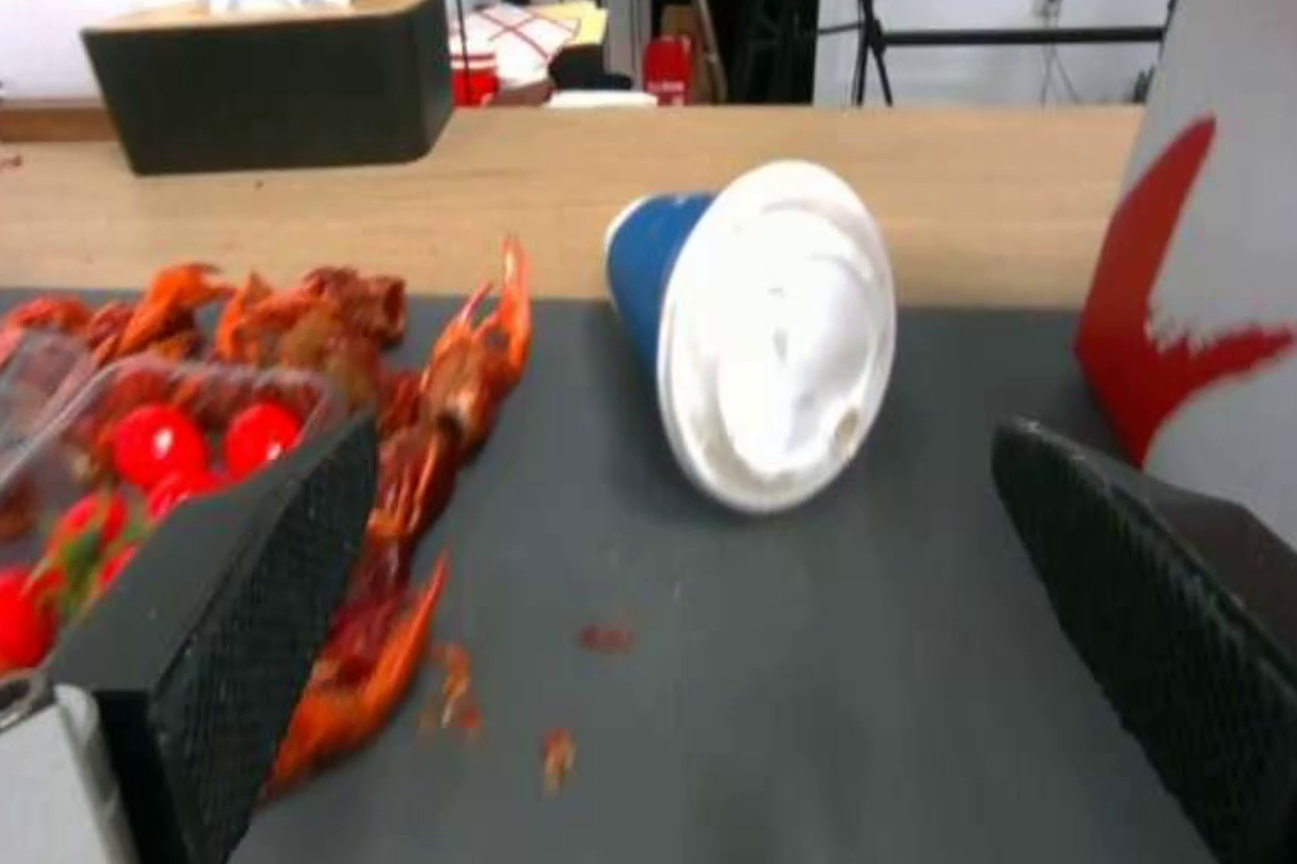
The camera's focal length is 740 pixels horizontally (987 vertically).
**Question:** how far away is the white lid seen at (x=778, y=324) from the camera in this shot
Roughly is fine. Spell it out.
**Answer:** Two hundred thirty-six millimetres

**Question:** Is the white lid seen at (x=778, y=324) more than 200 millimetres wide, edge to edge? True or false?
**Answer:** False

